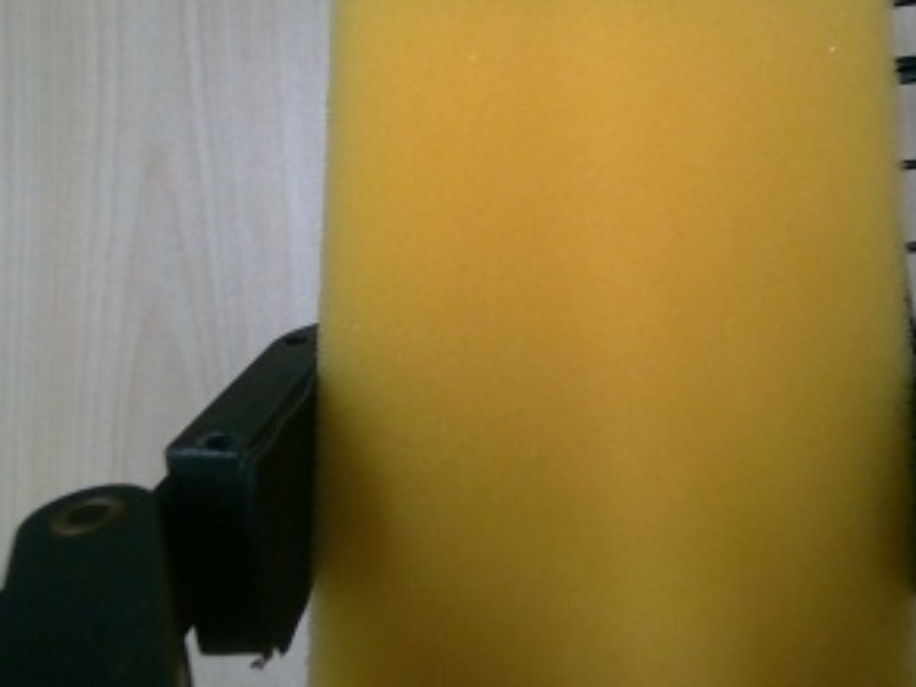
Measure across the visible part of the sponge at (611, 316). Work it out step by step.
Physical size ≈ 6.5 cm
Opposite edges: (324, 316), (905, 316)
Size in the image = 905 − 324 = 581 px
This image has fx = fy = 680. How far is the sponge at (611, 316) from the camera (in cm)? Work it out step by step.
Depth = focal length × physical size / size in the image = 680 × 6.5 / 581 = 7.6 cm
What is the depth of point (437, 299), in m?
0.073
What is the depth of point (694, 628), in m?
0.071
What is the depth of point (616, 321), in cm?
7.2
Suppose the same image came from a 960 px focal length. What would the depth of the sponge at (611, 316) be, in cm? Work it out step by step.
Depth = focal length × physical size / size in the image = 960 × 6.5 / 581 = 10.7 cm
